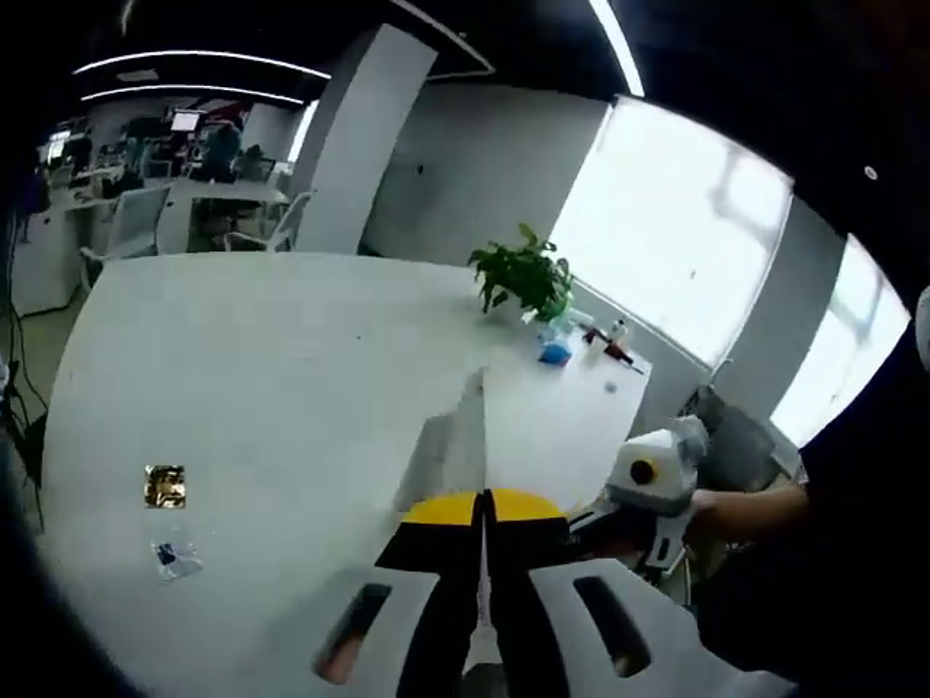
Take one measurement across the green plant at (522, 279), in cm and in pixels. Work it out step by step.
Real span ≈ 32.4 cm
Edge pixels: (502, 244), (545, 320)
Span in the image = √((545 − 502)² + (320 − 244)²) = 87 px
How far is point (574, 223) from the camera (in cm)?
233.2
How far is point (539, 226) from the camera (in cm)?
248.7
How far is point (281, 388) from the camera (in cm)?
43.5
